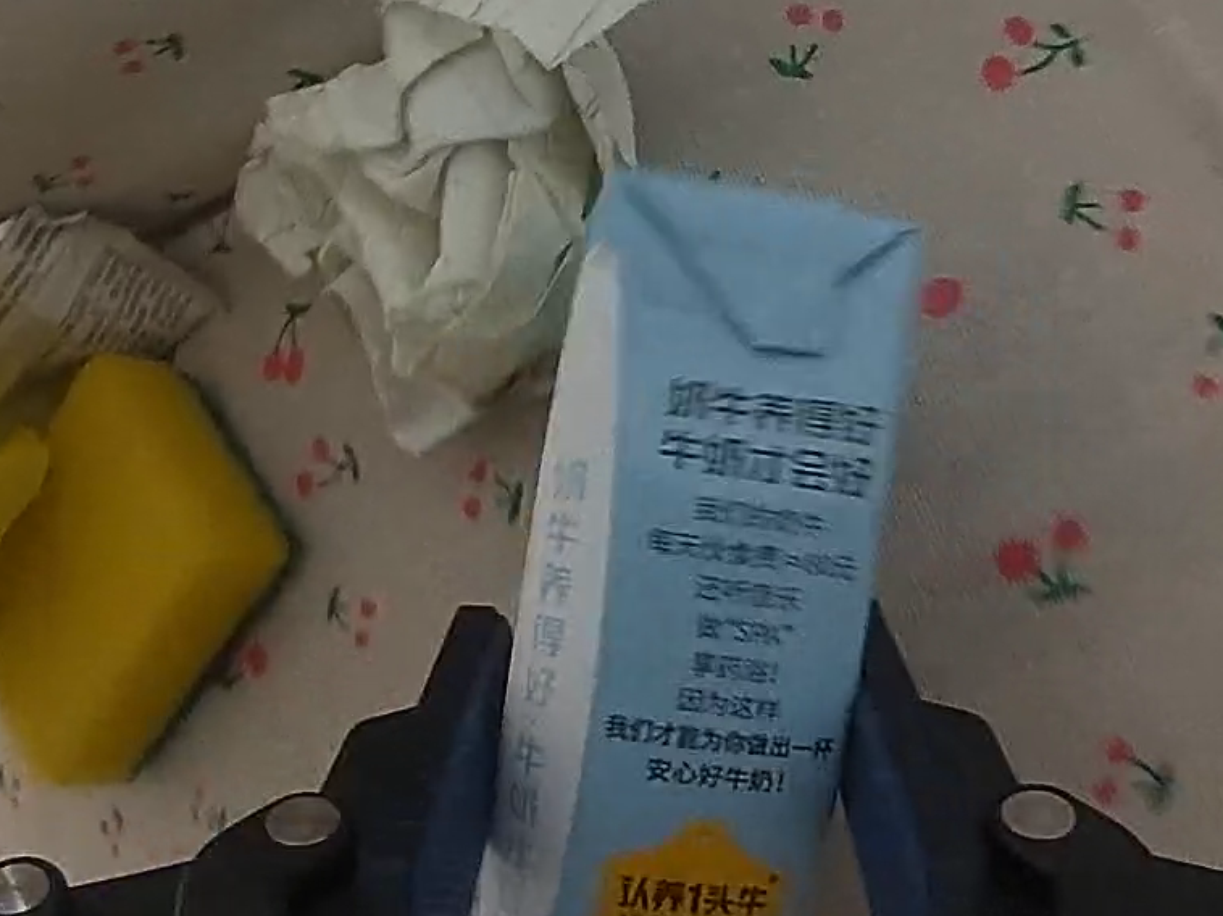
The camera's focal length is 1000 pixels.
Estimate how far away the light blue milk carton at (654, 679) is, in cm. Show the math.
True span ≈ 3.6 cm
Edges: (513, 656), (847, 712)
Span in the image = √((847 - 513)² + (712 - 656)²) = 339 px
Distance from the camera = focal length · true span / span in the image = 1000 · 3.6 / 339 = 10.6 cm
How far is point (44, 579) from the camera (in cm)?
16.6
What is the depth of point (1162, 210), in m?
0.138
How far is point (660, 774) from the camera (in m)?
0.097
